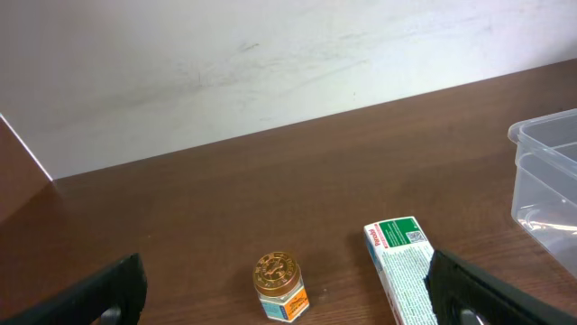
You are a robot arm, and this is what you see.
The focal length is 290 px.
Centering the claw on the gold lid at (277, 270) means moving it one centimetre left and eleven centimetres down.
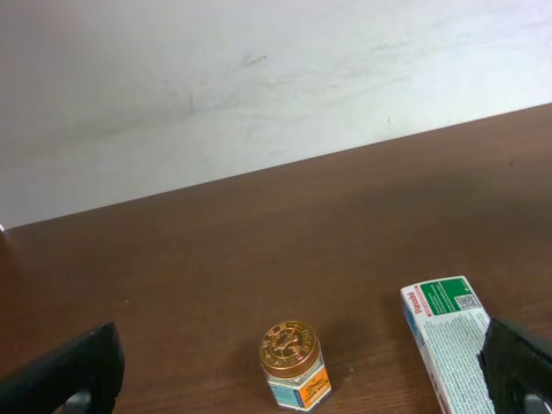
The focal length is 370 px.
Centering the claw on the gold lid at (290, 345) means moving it one centimetre left and eleven centimetres down.
